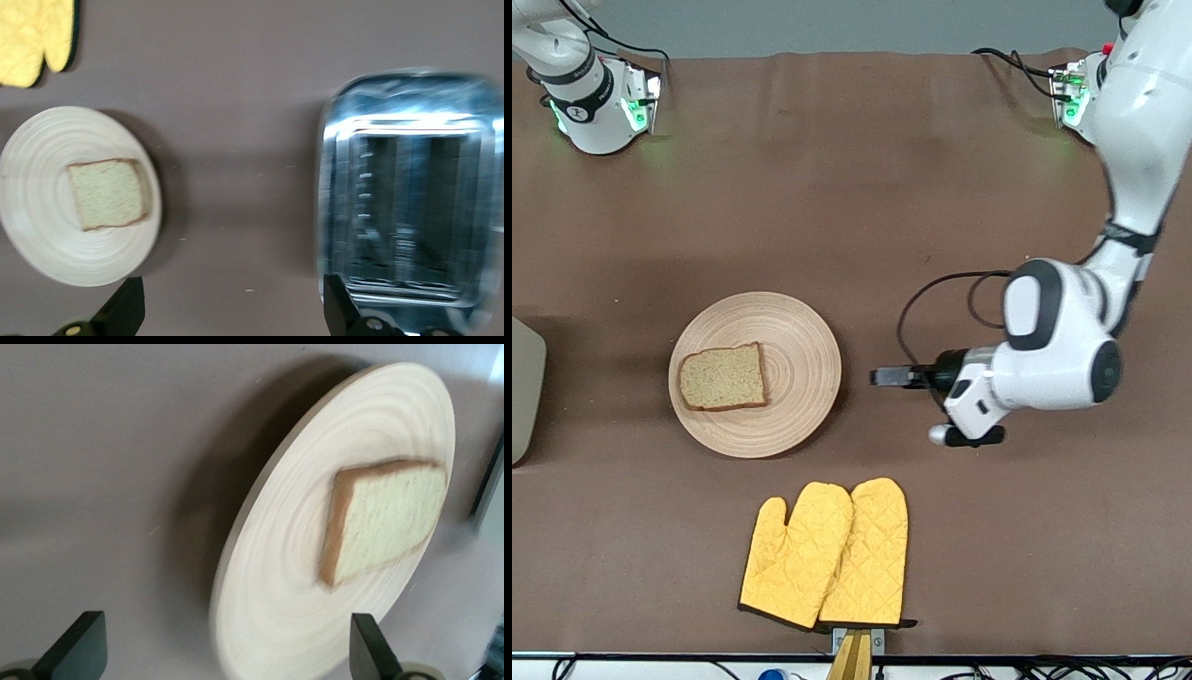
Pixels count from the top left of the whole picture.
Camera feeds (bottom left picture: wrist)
Question: Depth estimate for the plate near [282, 616], please. Roughly is fine.
Answer: 14 in.

Question: For the fingertips to meet the toast near [384, 519], what sideways, vertical and forward/back shift is required? Roughly is fine.
Answer: Right by 5 in / up by 0 in / forward by 8 in.

Question: Is the plate near [282, 616] to the gripper's left or to its right?
Answer: Right.

